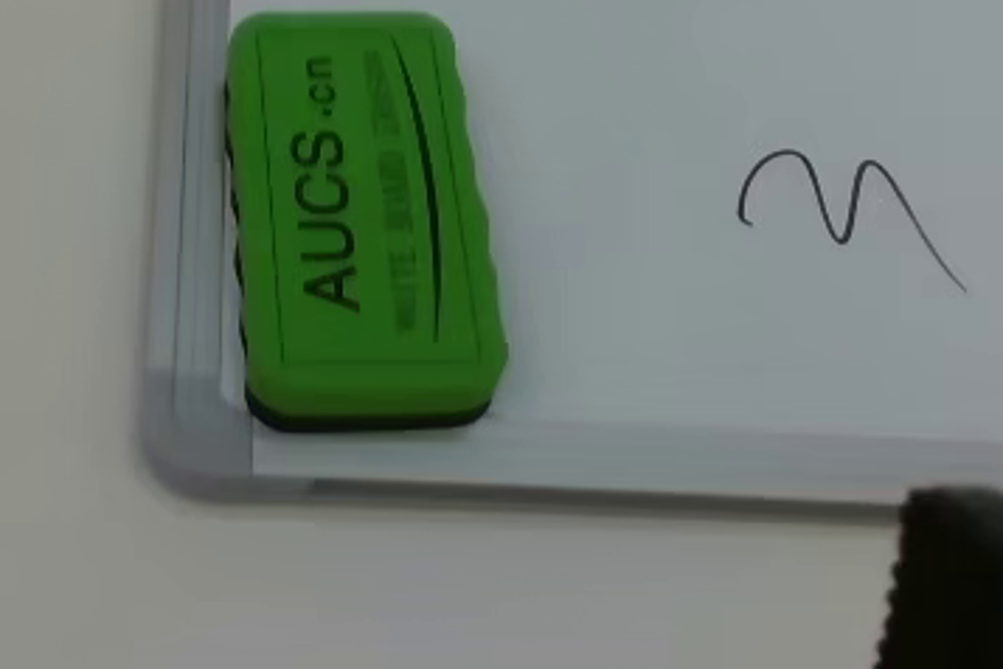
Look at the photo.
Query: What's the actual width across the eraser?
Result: 59mm
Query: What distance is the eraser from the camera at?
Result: 402mm
